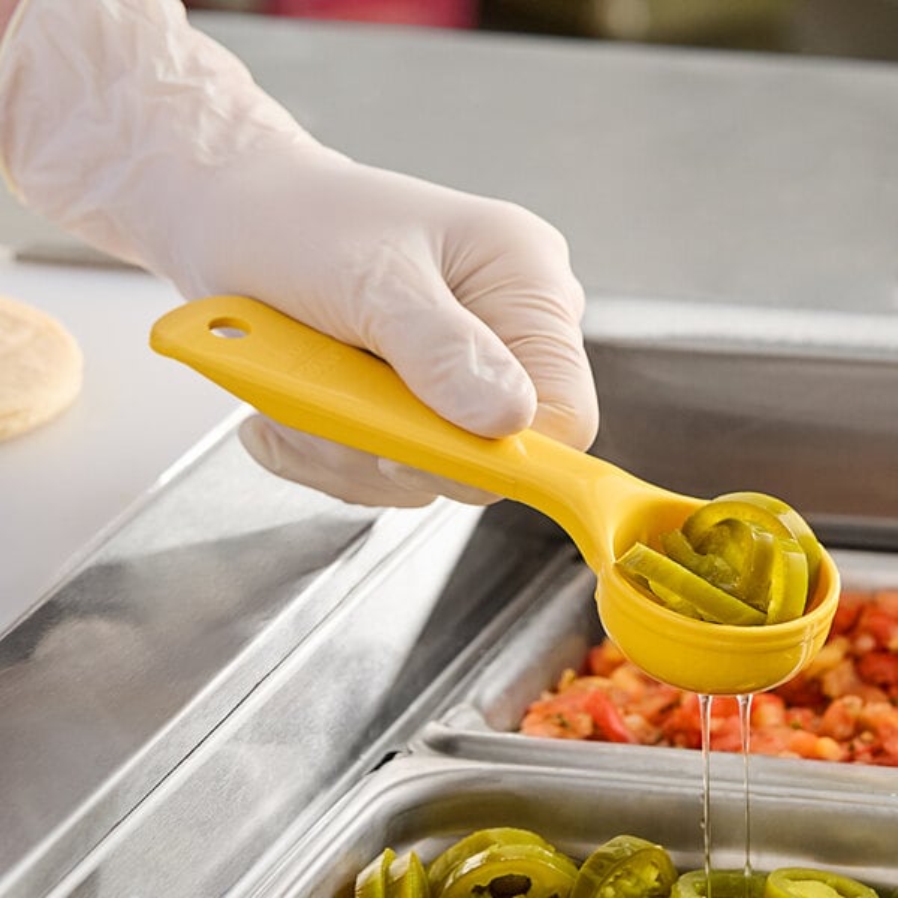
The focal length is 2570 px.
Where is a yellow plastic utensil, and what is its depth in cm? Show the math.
Location: (509, 470)
Edges: (180, 309), (802, 662)
Span in the image = √((802 - 180)² + (662 - 309)²) = 715 px
Actual span ≈ 19.5 cm
Depth = focal length × actual span / span in the image = 2570 × 19.5 / 715 = 70.1 cm
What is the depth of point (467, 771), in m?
0.785
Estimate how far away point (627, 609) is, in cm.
66.9
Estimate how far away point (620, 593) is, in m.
0.669
